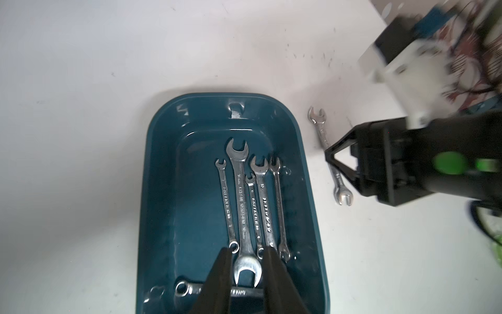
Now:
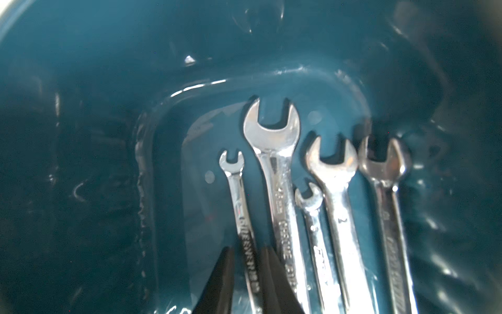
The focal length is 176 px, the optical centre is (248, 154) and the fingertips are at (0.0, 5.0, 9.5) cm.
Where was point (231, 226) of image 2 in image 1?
[219, 190]
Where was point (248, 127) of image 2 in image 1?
[228, 149]
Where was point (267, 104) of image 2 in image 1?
[236, 140]
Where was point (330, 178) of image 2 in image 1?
[258, 171]
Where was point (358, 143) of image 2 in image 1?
[269, 159]
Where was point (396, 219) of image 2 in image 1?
[278, 184]
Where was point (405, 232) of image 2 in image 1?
[281, 189]
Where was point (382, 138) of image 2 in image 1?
[275, 157]
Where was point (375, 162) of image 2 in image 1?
[273, 165]
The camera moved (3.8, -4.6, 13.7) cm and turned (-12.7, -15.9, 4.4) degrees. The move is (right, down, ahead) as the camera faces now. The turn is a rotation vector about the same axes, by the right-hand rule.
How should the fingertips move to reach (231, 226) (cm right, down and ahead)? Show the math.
In image 1: (219, 190)
Lens distortion: small
Corrected for the turn = (219, 190) rotated by (12.7, 15.9, -4.4) degrees = (270, 150)
Shift in y = 150 - 226 = -76 px
Pixels from centre = 150 - 154 = -4 px
Depth = (focal length * move down - pixels from centre * move ahead) / shift = (176 * (-4.6) - (-4) * 13.7) / (-76) = (-809.6 - (-54.8)) / (-76) = -754.8 / (-76) = 9.9 cm
Right of the camera ≈ -1.0 cm
Down from the camera ≈ 3.8 cm
From the fingertips = (right, down, depth) - fingertips = (-1.0, 3.8, 9.9) - (0.0, 5.0, 9.5) = (-1.0, -1.2, 0.4) cm
Would the fingertips close on that exact spot? maybe
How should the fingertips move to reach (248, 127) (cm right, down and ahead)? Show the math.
In image 1: (228, 149)
Lens distortion: small
Corrected for the turn = (228, 149) rotated by (12.7, 15.9, -4.4) degrees = (276, 108)
Shift in x = 276 - 248 = 28 px
Pixels from centre = 276 - 248 = 28 px
Depth = (focal length * move right - pixels from centre * move ahead) / shift = (176 * 3.8 - 28 * 13.7) / 28 = (668.8 - 383.6) / 28 = 285.2 / 28 = 10.2 cm
Right of the camera ≈ 0.0 cm
Down from the camera ≈ -1.4 cm
From the fingertips = (right, down, depth) - fingertips = (0.0, -1.4, 10.2) - (0.0, 5.0, 9.5) = (0.0, -6.4, 0.7) cm
Would the fingertips close on that exact spot? no
